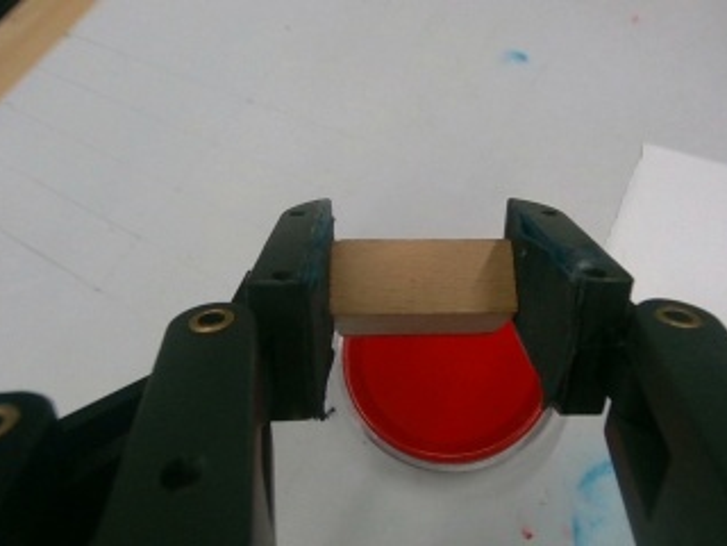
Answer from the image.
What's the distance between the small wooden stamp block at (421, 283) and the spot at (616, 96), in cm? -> Estimated: 17.8 centimetres.
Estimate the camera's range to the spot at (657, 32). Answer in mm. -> Around 225 millimetres.
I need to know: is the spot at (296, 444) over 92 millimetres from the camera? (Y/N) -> Y
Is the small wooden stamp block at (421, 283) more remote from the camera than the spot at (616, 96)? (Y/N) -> N
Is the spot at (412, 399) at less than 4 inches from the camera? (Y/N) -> N
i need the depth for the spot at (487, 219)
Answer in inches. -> Approximately 8.1 inches.
